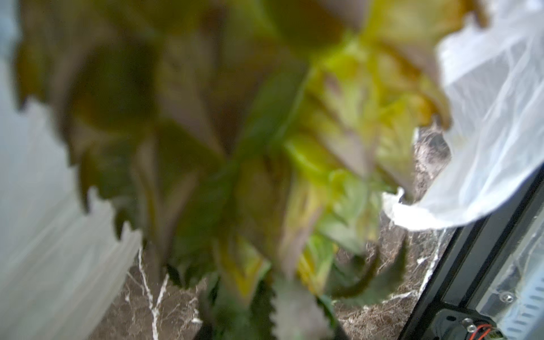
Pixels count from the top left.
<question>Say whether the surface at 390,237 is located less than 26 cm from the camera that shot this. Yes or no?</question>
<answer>Yes</answer>
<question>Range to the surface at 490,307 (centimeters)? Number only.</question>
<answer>21.7</answer>
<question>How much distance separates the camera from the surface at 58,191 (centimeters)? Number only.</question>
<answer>21.8</answer>
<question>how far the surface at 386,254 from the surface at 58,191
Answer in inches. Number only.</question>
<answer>14.9</answer>
